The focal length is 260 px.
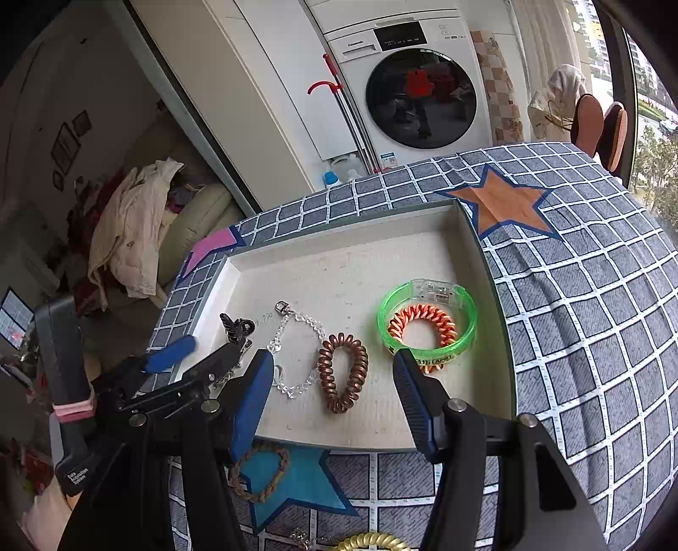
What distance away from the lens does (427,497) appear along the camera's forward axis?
11.6 cm

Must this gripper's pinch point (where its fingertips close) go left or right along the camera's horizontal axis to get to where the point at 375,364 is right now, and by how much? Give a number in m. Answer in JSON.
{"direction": "right", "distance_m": 0.032}

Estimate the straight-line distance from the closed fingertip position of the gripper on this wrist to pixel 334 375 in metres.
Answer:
0.076

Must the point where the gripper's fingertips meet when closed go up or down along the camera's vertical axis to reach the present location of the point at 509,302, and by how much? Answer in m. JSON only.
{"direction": "up", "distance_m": 0.026}

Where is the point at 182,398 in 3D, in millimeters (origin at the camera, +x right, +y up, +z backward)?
(-95, -69, -135)

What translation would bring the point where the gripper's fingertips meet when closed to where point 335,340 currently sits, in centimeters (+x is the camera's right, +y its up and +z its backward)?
(0.1, -0.3, -6.7)

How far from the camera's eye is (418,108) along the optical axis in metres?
0.882

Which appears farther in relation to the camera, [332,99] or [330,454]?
[332,99]

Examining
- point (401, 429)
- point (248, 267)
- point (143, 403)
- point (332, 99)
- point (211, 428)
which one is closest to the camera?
point (211, 428)

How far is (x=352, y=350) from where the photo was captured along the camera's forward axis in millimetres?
193

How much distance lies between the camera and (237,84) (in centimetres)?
65.4

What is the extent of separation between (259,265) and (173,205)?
928 millimetres

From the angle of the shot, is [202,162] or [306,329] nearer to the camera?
[306,329]

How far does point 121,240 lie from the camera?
81.6 cm

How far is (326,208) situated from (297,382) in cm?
25.3

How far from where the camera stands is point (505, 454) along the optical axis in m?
0.060

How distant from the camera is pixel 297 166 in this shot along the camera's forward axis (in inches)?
36.42

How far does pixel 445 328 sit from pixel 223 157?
1074 mm

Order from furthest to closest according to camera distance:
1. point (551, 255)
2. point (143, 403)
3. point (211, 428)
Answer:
point (551, 255)
point (143, 403)
point (211, 428)

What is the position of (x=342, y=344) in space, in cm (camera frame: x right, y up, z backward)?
(0.8, -4.2, -19.7)

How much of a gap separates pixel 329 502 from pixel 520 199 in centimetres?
34.9

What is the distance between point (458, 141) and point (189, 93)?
1.164m

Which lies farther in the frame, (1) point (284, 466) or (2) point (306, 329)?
(2) point (306, 329)

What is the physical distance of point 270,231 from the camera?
0.390m

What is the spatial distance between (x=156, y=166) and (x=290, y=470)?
4.540 ft

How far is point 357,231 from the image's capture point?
271mm

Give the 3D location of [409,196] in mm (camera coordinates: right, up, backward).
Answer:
(99, 120, -308)
